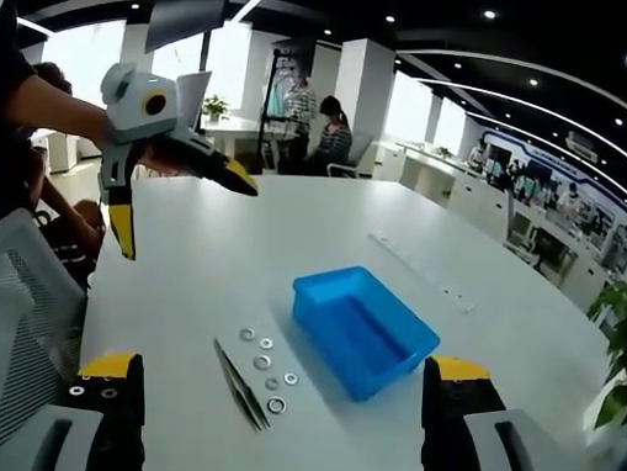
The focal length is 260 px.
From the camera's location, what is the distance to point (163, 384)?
7.68 inches

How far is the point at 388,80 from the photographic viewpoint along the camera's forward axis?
12.733 feet

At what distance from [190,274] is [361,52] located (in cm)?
450.3

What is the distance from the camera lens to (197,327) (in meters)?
0.27

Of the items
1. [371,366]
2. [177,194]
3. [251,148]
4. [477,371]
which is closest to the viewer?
[477,371]

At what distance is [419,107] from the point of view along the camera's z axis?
4932 mm

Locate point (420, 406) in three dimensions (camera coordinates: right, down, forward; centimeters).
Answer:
(12.9, 19.2, 23.3)

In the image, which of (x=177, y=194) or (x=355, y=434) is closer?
(x=355, y=434)

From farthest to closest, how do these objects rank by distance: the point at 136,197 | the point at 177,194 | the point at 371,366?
the point at 177,194 > the point at 136,197 > the point at 371,366

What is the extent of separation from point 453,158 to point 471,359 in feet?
18.45

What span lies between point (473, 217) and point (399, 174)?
1141 mm

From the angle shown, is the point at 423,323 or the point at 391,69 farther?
the point at 391,69

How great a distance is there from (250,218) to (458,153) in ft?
22.62

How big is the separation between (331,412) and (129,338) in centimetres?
23.7

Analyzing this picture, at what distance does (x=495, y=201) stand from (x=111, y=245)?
2.72 meters

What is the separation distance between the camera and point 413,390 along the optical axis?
253 millimetres

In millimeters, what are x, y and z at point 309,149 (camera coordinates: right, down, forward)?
(-27, -895, 2623)

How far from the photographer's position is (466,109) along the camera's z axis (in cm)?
531.0

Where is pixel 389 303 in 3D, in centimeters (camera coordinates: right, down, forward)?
(10.4, 9.1, 33.2)

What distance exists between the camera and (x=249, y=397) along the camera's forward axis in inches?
8.39

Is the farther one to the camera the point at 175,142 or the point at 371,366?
the point at 371,366

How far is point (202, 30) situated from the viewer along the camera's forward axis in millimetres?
604

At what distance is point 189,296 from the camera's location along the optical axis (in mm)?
315
